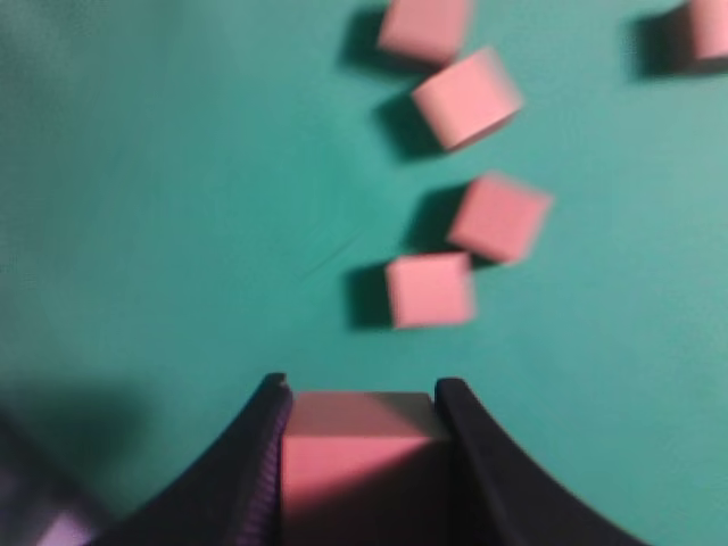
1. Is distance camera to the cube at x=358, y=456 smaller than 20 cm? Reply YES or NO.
YES
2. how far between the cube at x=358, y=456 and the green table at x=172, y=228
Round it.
21 cm
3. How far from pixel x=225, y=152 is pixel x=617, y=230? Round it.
19 cm
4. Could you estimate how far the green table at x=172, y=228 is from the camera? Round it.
28 cm
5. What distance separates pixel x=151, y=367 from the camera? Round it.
28 cm
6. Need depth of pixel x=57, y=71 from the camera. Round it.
29 cm
